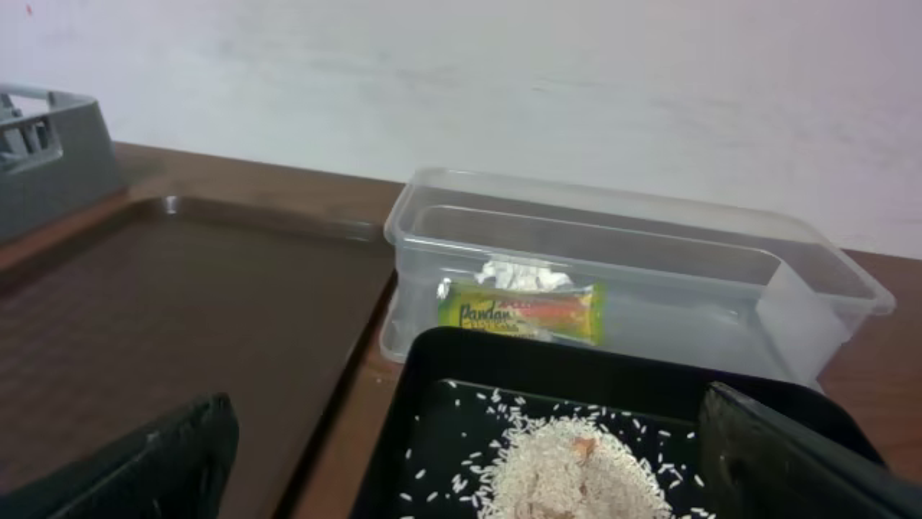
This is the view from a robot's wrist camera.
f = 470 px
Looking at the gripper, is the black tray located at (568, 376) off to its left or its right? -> Right
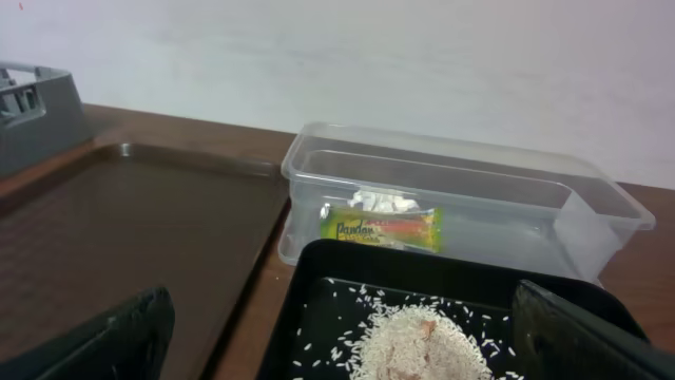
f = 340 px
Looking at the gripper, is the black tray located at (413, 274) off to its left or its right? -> Right
